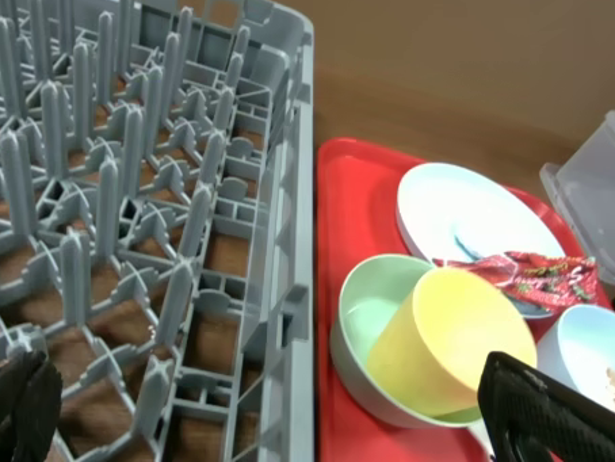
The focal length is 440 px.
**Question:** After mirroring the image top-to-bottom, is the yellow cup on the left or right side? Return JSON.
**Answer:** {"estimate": "right"}

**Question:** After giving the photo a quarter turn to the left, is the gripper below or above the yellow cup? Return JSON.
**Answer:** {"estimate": "below"}

